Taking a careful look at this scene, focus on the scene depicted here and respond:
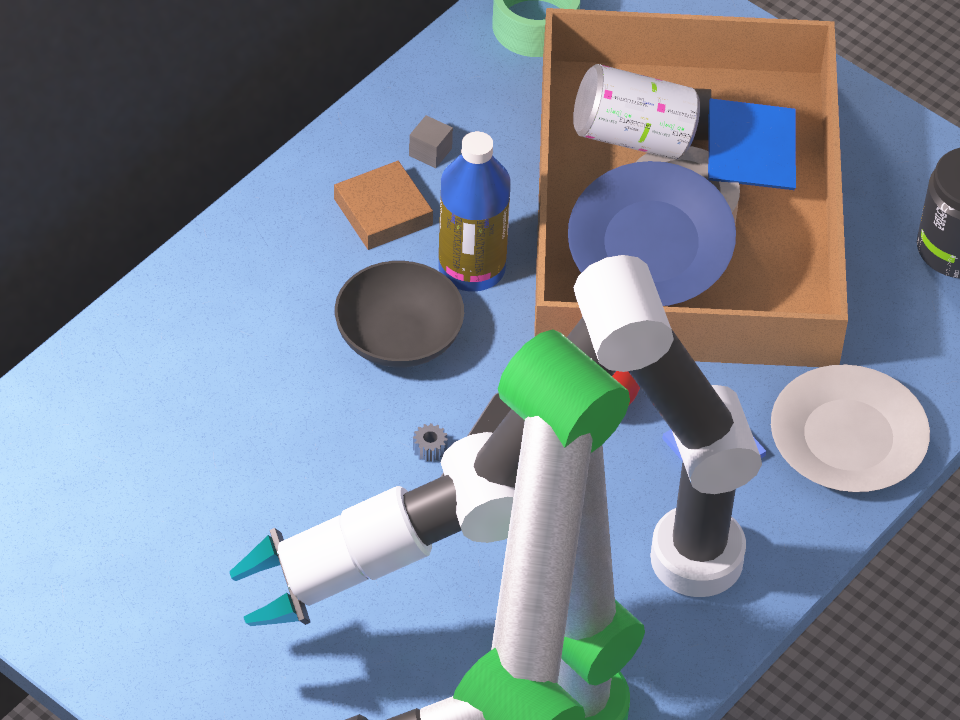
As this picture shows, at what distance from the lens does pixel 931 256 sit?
3250 mm

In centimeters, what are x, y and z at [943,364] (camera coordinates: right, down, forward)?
(45.6, 0.4, 319.2)

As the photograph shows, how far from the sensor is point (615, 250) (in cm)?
320.8

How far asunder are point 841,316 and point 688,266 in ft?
0.546

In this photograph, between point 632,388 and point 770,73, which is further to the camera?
point 770,73

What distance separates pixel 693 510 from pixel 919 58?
5.384 ft

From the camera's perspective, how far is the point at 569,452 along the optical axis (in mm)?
2469

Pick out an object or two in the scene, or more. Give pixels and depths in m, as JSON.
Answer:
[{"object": "block", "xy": [430, 141], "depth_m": 3.310}, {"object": "can", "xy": [636, 111], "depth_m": 3.211}]

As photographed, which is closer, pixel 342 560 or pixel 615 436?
pixel 342 560

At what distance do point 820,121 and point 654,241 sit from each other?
28.3 cm

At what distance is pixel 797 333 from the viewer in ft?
10.318

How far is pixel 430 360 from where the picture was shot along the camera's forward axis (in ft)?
10.316

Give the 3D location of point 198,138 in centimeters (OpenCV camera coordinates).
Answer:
(-29.2, -23.0, 336.9)

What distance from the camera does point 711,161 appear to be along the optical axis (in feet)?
10.706

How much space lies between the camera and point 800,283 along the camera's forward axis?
3.247 meters

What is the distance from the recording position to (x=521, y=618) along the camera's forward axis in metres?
2.451

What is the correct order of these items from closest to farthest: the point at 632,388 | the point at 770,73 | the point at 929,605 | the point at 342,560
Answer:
the point at 342,560, the point at 632,388, the point at 770,73, the point at 929,605

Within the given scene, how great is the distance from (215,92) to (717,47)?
52.7 cm
